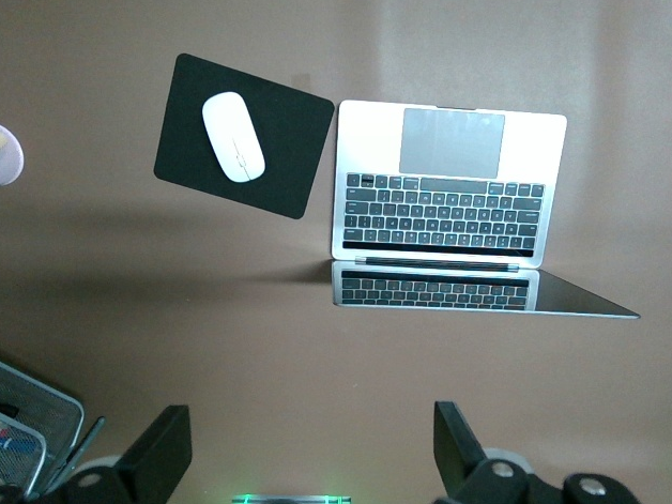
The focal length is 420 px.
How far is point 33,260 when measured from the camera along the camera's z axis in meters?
0.57

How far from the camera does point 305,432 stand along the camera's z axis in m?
0.65

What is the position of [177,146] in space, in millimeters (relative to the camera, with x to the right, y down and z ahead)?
(-208, -138, 543)

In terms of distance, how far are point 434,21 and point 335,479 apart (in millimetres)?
694

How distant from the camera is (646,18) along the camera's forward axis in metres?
0.52

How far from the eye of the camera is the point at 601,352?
634 mm

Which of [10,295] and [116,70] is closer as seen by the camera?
[116,70]

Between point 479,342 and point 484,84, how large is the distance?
1.207 ft

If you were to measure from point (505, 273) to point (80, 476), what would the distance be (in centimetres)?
56.6

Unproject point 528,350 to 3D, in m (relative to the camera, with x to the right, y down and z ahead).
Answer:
(0.295, 0.151, 0.629)

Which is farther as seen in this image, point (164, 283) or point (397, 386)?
point (397, 386)

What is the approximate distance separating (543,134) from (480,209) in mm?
127

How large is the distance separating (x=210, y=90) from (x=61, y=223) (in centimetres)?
27.3

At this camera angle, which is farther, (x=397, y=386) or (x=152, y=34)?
(x=397, y=386)

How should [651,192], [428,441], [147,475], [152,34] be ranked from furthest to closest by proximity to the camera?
[428,441], [651,192], [152,34], [147,475]

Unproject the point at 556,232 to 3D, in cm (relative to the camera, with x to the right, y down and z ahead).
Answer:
(31.6, -2.7, 58.6)

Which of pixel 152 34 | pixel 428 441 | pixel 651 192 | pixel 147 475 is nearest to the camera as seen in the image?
pixel 147 475

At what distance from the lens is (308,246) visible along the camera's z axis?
581 millimetres

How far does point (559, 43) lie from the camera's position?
1.728 ft

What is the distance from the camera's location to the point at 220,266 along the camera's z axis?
23.00 inches

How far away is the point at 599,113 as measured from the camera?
21.59 inches

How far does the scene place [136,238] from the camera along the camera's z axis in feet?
1.87

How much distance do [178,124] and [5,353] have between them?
42.5cm
